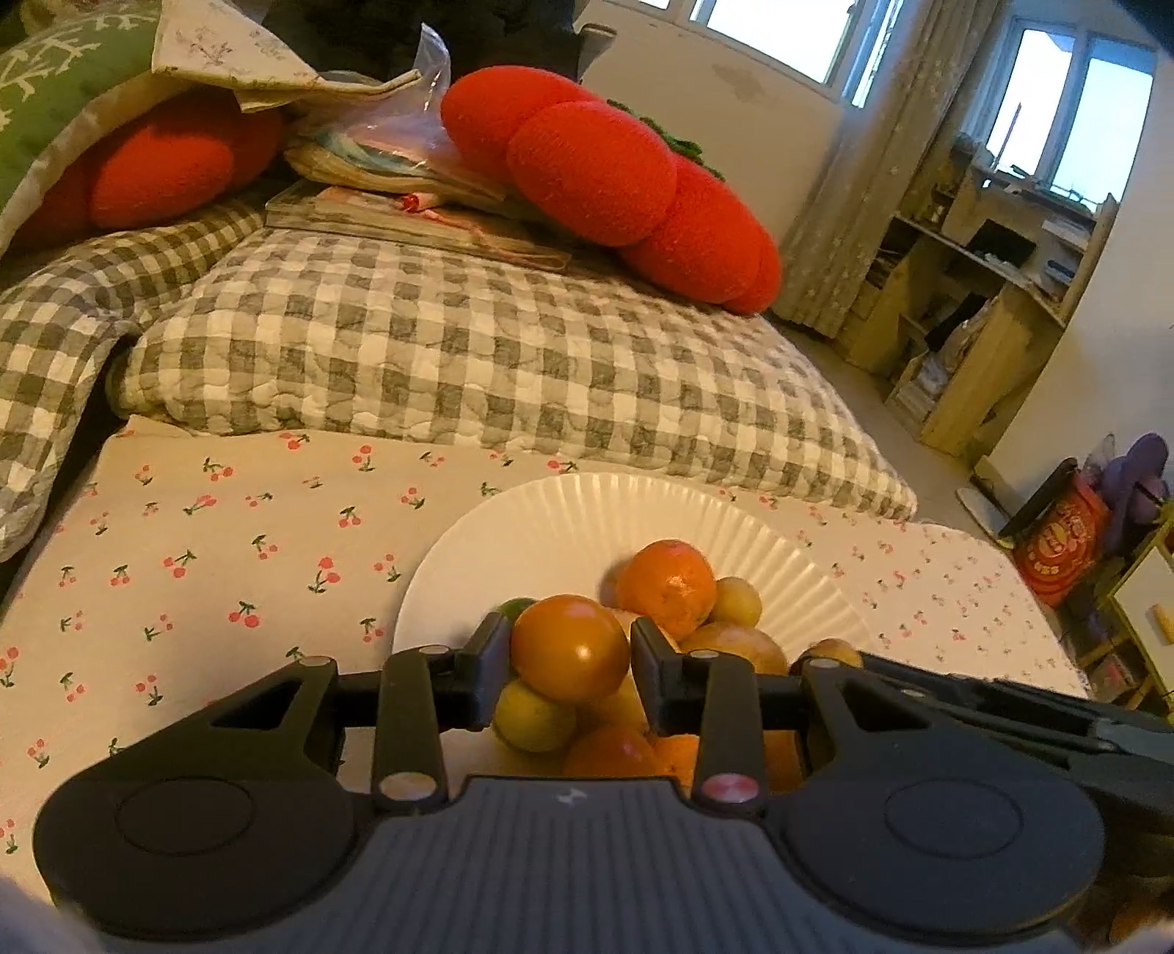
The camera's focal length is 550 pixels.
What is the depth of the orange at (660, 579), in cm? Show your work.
True size ≈ 3.9 cm
Endpoints: (628, 560), (711, 609)
Size in pixels = √((711 - 628)² + (609 - 560)²) = 96 px
Depth = focal length · true size / size in pixels = 550 · 3.9 / 96 = 22.3 cm
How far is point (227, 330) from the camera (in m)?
0.241
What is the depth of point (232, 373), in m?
0.246
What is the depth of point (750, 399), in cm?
36.0
